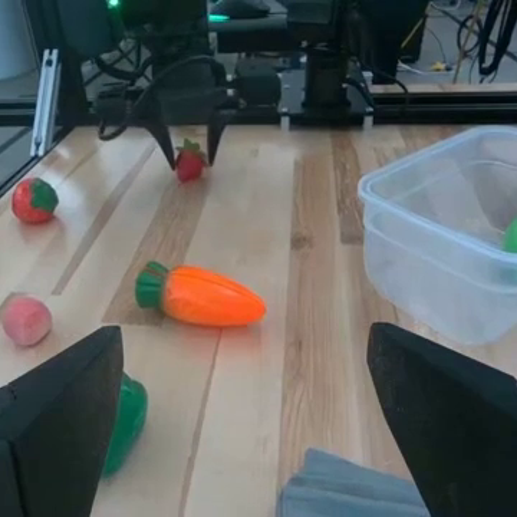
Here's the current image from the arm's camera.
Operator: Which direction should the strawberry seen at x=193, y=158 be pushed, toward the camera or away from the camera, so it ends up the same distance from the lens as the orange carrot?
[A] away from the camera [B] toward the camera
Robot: B
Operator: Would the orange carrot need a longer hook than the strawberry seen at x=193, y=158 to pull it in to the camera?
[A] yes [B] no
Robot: B
